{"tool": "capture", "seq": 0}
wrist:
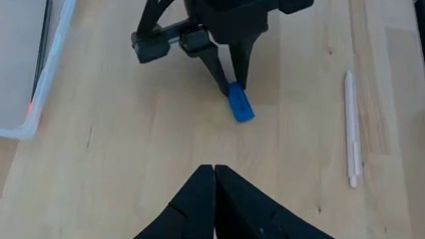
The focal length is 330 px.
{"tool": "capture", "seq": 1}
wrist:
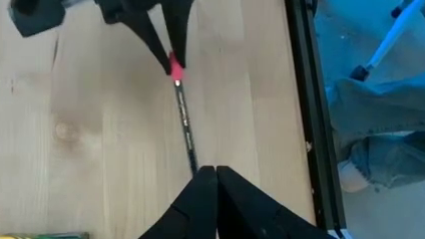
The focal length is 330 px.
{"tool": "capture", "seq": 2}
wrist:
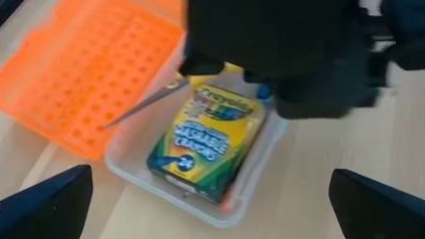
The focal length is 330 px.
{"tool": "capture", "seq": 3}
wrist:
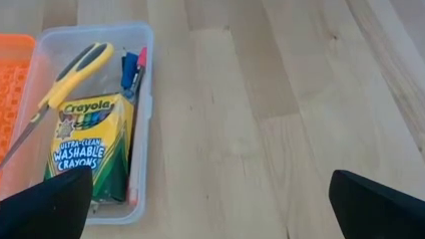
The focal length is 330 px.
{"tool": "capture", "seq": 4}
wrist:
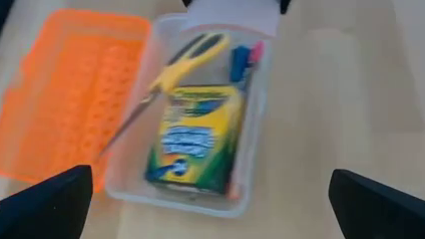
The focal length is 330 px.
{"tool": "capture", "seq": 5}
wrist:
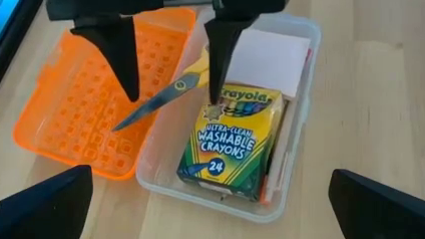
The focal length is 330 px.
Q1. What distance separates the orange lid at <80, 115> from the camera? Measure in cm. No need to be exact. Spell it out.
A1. Thirty-five centimetres

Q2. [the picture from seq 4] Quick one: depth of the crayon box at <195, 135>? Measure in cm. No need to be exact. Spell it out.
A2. Twenty-nine centimetres

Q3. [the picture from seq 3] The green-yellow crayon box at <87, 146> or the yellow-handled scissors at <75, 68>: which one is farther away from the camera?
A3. The yellow-handled scissors

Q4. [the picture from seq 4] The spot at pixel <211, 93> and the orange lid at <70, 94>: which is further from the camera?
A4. The orange lid at <70, 94>

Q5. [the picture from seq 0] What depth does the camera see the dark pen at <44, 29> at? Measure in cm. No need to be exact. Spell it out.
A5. Thirty-eight centimetres

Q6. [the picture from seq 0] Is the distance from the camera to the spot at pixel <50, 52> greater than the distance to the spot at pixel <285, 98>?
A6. No

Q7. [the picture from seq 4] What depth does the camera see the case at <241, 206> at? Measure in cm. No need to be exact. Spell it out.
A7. Thirty centimetres

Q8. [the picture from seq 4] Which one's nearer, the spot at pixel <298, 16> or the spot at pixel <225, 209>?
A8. The spot at pixel <225, 209>

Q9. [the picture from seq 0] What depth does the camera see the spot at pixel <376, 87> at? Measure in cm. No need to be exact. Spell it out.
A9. Forty-two centimetres

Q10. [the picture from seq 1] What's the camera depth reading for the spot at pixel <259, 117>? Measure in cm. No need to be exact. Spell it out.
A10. Thirty-two centimetres

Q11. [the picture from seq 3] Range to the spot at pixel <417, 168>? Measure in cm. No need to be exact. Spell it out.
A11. Thirty-one centimetres

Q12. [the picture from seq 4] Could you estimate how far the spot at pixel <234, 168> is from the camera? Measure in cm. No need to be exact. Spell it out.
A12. Thirty centimetres

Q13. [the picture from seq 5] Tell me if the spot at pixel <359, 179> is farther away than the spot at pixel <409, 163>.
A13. No

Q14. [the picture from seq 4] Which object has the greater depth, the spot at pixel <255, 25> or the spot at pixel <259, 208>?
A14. The spot at pixel <259, 208>

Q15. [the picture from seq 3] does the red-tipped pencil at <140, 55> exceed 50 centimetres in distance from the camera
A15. No

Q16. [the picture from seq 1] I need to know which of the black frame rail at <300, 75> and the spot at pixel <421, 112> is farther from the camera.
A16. The spot at pixel <421, 112>

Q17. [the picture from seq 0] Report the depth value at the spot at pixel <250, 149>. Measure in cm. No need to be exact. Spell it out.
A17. Thirty-six centimetres

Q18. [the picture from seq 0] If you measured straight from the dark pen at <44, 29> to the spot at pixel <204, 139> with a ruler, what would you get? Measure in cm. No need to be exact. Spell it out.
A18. Twenty-four centimetres

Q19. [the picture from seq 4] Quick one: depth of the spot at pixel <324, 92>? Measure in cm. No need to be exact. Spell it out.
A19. Thirty-four centimetres

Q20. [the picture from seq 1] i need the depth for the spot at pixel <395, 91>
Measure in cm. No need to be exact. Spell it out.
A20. Eighty-eight centimetres

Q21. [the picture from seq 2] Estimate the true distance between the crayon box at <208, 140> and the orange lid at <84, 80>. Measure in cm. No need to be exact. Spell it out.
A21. Sixteen centimetres

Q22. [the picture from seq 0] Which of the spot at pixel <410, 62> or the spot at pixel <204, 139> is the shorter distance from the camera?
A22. The spot at pixel <204, 139>

